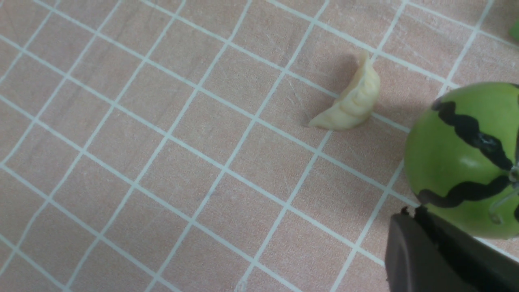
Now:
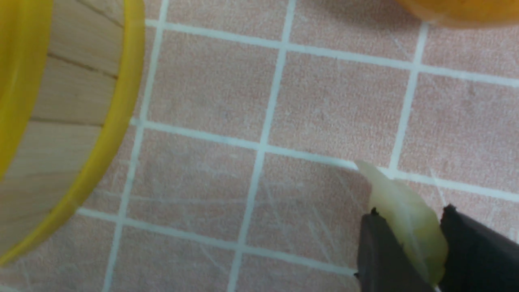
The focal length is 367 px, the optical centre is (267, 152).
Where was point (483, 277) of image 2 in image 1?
on the gripper
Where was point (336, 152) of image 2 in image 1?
out of view
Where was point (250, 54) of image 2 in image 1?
out of view
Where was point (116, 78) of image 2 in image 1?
out of view
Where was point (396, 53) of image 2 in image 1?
out of view
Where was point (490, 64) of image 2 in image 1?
out of view
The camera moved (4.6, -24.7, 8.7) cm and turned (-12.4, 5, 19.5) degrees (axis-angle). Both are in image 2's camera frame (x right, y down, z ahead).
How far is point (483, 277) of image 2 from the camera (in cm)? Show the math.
Same point in image 1: it moves with the camera, so can't triangulate
Depth ≈ 8.2 cm
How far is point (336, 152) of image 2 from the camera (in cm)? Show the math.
Same point in image 1: out of view, so can't triangulate
Depth ≈ 13.5 cm
